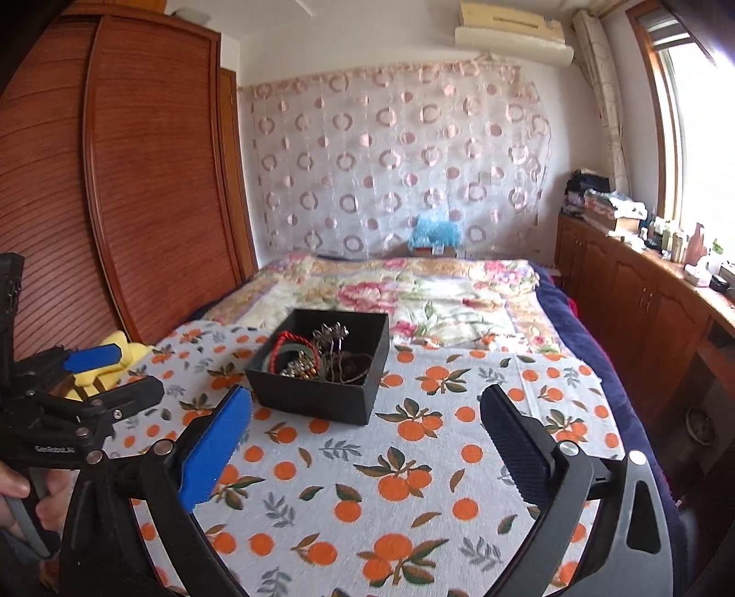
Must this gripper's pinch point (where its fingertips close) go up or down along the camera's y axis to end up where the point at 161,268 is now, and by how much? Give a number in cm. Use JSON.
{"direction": "up", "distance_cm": 19.5}

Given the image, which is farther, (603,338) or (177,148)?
(603,338)

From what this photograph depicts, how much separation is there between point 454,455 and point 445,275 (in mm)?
1145

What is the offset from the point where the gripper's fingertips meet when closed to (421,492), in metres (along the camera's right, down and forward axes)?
(0.044, 0.114, 0.065)

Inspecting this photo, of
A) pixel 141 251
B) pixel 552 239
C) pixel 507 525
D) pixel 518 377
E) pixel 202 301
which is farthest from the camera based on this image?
pixel 552 239

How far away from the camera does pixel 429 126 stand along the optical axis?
1.649 metres

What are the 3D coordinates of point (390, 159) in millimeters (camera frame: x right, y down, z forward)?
(176, -1081, 1823)

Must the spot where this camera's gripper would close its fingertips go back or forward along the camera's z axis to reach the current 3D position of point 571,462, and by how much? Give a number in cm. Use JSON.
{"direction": "back", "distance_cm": 7.6}

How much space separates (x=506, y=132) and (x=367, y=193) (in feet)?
3.762

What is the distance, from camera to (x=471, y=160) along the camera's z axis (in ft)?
5.592

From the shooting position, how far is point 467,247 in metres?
2.000

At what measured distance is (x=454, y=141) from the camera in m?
1.667

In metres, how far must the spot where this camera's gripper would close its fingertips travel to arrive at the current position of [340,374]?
0.173

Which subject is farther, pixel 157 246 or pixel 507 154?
pixel 507 154

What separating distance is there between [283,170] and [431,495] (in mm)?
2298

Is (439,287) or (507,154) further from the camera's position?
(507,154)

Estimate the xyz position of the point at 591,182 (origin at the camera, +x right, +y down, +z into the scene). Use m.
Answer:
(1.542, -0.872, 1.319)

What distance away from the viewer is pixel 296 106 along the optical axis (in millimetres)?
1708

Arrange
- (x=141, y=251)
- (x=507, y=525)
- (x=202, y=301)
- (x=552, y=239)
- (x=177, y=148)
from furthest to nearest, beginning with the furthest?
(x=552, y=239) > (x=202, y=301) > (x=177, y=148) > (x=141, y=251) > (x=507, y=525)

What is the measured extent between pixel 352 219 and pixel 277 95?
1.227 metres

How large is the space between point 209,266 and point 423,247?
1.387 m

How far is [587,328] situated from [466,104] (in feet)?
5.576

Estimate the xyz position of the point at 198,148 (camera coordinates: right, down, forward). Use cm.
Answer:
(-75.0, -72.5, 95.1)

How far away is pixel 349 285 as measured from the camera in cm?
128.8

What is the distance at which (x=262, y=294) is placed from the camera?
115.8cm

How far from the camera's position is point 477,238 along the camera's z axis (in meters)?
1.951

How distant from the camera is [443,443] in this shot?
0.236 meters
